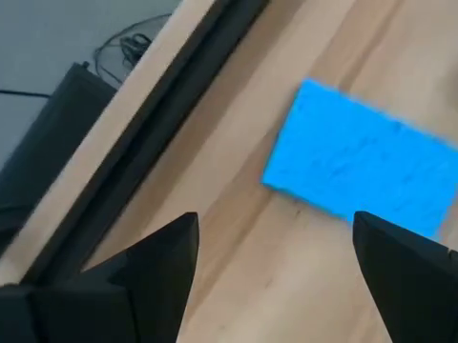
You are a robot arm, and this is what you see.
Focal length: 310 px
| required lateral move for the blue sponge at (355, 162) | right |
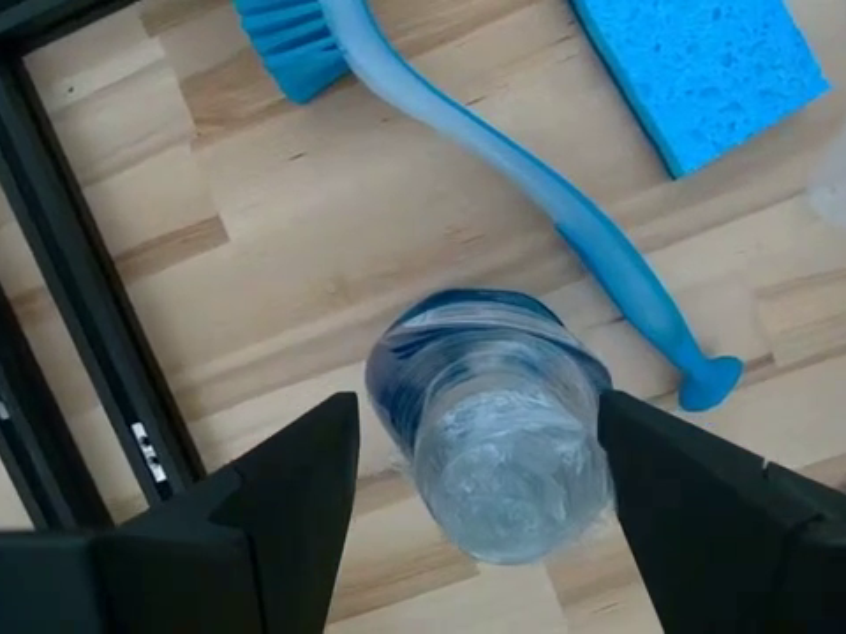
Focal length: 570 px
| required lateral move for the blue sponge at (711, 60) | right |
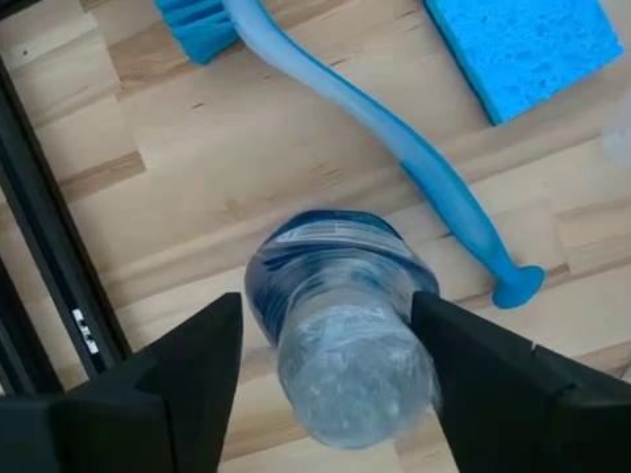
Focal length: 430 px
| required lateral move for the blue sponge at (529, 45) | right |
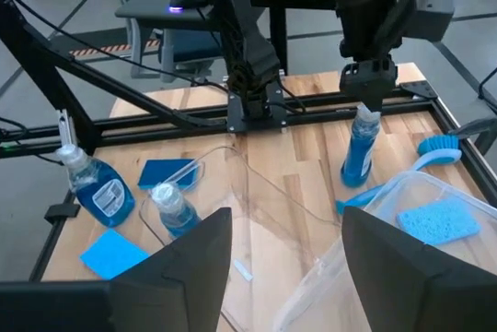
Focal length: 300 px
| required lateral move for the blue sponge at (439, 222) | right |
